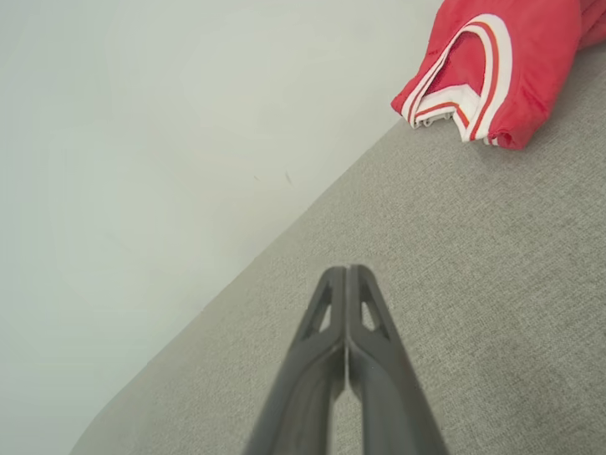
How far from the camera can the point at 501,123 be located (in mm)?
212

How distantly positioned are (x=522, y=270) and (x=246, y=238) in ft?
1.803

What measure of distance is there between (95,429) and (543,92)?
0.633m

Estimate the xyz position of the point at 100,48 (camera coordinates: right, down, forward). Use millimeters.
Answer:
(-254, -226, 556)

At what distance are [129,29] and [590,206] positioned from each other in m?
0.559

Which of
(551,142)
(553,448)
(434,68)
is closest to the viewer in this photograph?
(553,448)

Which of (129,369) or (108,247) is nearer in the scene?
(108,247)

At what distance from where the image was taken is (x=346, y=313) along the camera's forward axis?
0.085 metres

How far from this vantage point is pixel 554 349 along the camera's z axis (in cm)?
15.4

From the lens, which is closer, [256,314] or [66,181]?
[256,314]

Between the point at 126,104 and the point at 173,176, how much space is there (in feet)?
0.374

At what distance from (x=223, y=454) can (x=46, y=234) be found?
558 mm

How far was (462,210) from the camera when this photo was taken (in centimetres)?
24.1

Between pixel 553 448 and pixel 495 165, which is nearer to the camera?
pixel 553 448

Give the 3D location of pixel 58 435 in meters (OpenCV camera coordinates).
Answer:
(-0.536, 0.460, 0.961)

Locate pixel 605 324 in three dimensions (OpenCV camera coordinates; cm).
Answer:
(11.7, 3.8, 14.4)

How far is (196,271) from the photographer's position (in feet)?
2.397

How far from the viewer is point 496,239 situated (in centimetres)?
20.8

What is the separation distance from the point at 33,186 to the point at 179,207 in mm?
207

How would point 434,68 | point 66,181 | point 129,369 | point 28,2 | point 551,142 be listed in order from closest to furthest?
point 551,142 < point 434,68 < point 28,2 < point 66,181 < point 129,369

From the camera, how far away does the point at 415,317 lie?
0.218 meters

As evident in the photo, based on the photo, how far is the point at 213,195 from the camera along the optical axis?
25.93 inches

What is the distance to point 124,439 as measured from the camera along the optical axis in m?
0.441
